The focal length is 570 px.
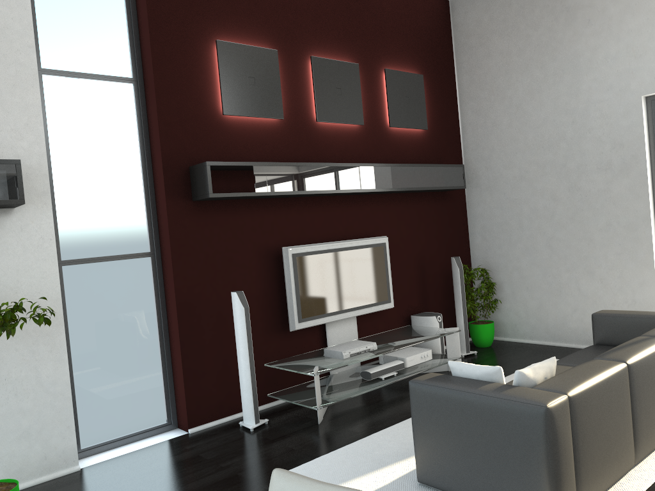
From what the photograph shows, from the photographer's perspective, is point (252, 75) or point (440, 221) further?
point (440, 221)

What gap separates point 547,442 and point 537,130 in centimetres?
477

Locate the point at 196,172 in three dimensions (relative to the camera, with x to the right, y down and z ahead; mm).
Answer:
(-1128, -628, 4867)

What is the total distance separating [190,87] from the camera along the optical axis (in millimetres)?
4992

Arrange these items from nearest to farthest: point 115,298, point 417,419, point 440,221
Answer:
point 417,419 → point 115,298 → point 440,221

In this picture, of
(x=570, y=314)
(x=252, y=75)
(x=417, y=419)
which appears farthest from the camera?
(x=570, y=314)

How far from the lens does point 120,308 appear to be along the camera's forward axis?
15.5 feet

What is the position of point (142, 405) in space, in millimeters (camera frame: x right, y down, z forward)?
(-1572, 1360, 4816)

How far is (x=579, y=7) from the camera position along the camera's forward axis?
246 inches

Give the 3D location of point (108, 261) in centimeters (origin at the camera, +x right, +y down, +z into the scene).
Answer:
(-181, 13, 468)

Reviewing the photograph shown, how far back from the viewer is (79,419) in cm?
448

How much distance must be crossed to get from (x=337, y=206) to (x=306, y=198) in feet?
1.38

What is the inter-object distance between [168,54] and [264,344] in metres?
2.74

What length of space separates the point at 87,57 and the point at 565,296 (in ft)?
18.3

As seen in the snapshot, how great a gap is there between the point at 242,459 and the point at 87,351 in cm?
153

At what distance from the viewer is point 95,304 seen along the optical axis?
4.60 metres

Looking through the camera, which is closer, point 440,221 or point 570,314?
point 570,314

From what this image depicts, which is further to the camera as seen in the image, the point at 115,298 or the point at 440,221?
the point at 440,221

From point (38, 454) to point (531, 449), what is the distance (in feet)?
11.1

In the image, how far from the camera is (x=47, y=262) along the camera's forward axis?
4.18m

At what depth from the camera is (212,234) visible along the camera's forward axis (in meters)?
5.07

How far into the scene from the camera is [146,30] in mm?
4792

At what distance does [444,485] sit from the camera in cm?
331
